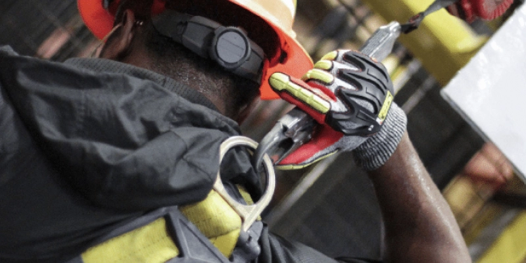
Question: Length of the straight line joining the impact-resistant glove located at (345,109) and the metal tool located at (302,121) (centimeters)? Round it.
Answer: 5cm

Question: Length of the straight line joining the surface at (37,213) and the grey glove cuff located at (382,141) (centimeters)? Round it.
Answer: 44cm

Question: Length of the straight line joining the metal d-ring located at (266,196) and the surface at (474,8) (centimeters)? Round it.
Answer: 47cm

